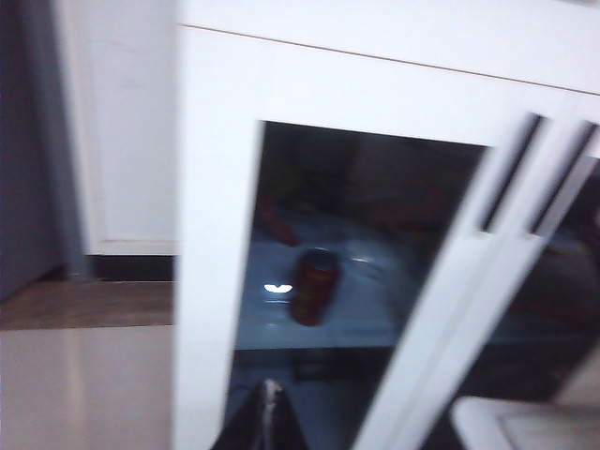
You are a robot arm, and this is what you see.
Prompt: What does the can at pixel column 315, row 287 measure across?
Response: 62 mm

Prompt: Estimate the camera's range to the can at pixel column 315, row 287.
Response: 604 mm

